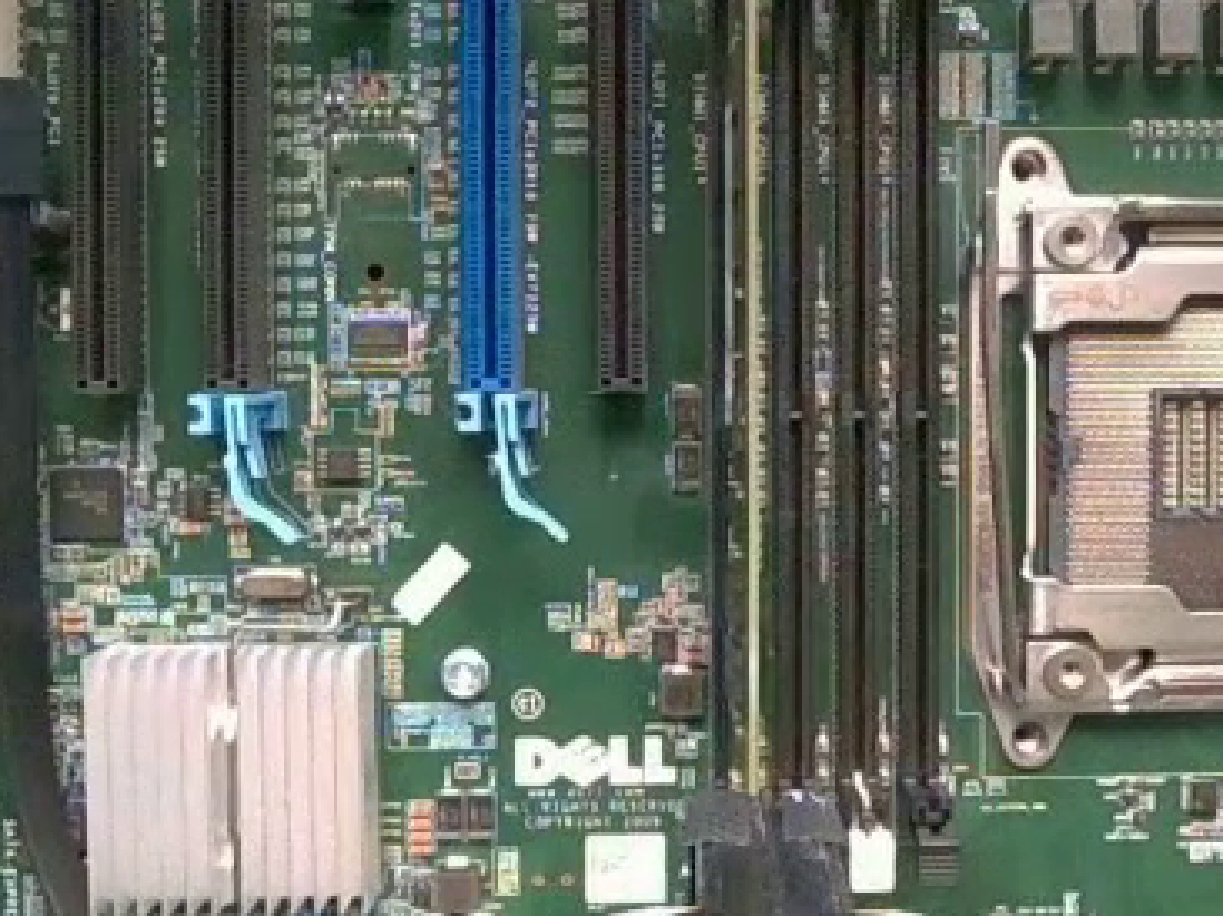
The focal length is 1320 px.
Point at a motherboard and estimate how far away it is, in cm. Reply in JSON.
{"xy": [693, 289], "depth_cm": 21.7}
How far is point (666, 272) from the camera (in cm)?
21.7
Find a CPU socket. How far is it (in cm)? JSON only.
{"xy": [1197, 406], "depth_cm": 21.6}
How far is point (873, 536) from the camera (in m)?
0.215
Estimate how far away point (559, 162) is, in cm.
21.6
